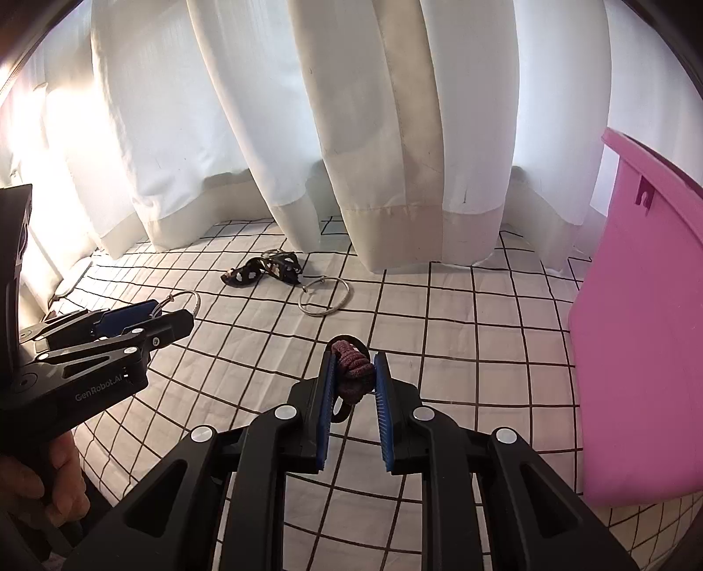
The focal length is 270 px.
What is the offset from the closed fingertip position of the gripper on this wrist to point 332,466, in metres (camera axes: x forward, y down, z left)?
(0.035, 0.082, 0.015)

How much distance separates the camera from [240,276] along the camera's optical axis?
286 mm

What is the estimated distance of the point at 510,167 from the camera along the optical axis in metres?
0.20

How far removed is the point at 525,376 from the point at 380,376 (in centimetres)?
16.1

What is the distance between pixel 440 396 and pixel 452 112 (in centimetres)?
21.5

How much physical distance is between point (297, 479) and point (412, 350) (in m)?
0.14

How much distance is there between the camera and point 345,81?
0.16m

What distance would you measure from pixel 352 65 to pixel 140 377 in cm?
23.6

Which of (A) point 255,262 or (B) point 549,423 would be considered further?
(A) point 255,262

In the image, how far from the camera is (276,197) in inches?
10.45

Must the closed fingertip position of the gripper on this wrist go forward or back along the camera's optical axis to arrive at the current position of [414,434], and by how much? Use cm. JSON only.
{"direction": "back", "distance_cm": 5.8}

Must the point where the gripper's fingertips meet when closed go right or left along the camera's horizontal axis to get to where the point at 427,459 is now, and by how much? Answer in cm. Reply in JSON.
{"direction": "right", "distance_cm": 2.0}

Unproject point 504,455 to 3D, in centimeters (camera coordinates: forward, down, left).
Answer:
(5.4, 4.1, -4.0)

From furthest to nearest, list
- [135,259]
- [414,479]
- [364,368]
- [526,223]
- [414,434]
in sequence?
[135,259] > [526,223] > [414,479] > [364,368] > [414,434]

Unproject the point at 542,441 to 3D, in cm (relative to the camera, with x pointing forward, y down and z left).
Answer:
(14.5, 10.9, -14.5)

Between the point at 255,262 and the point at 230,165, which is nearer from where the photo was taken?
the point at 255,262

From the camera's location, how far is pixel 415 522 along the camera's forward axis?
0.13 m

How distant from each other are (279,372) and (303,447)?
162 millimetres

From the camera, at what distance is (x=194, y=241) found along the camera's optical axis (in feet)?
1.29

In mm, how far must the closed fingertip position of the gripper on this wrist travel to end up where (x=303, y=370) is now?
101

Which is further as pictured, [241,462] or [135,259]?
[135,259]

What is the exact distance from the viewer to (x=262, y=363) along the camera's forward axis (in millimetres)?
227

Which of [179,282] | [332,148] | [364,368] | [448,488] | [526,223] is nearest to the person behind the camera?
[448,488]

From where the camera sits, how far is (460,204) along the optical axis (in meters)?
0.21

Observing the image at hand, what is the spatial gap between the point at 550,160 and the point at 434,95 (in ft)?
0.52

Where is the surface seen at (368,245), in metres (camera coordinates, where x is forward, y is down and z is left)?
(0.262, -0.052, -0.017)

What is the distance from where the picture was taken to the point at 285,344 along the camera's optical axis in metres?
0.24
